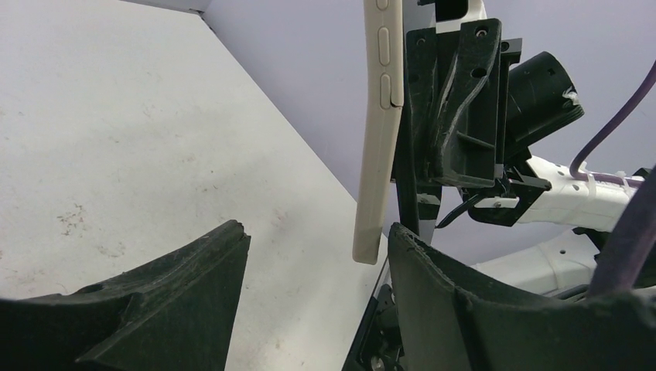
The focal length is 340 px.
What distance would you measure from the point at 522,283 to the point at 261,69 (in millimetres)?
703

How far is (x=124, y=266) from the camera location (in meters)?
0.340

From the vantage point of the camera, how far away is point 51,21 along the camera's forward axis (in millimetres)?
457

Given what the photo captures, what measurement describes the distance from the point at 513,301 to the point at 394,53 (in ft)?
0.263

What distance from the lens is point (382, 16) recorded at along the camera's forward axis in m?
0.103

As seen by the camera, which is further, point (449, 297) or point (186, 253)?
point (186, 253)

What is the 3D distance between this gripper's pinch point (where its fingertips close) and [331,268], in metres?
0.444

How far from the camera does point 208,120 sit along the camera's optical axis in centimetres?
57.5

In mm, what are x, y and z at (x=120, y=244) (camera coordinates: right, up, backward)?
(-217, -58, -350)

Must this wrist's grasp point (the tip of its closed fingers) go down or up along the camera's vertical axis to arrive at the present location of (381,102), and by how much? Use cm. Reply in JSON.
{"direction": "up", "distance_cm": 4.7}

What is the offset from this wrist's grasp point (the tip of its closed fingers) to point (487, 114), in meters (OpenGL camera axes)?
(0.102, 0.062, -0.050)

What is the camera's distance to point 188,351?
0.089 meters

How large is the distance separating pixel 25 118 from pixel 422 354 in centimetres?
45.5

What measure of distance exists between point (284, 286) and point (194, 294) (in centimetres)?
40.1

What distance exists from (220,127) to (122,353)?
56.5 cm

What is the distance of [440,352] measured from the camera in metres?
0.077

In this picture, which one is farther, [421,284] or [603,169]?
[603,169]

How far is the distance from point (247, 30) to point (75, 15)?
0.380 metres

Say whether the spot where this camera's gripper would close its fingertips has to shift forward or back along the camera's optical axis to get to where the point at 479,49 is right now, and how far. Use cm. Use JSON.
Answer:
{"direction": "forward", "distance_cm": 4.4}

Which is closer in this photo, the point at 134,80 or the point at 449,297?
the point at 449,297

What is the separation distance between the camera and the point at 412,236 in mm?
119

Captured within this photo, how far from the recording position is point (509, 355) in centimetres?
5.3

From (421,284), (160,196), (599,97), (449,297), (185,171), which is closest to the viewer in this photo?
(449,297)

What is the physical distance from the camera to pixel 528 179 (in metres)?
0.315

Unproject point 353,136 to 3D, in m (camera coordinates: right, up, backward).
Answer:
(0.065, 0.126, -0.793)

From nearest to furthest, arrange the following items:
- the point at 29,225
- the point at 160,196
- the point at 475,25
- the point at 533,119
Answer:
the point at 475,25 < the point at 533,119 < the point at 29,225 < the point at 160,196

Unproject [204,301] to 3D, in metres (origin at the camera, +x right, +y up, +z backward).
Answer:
(-0.036, -0.033, -0.100)
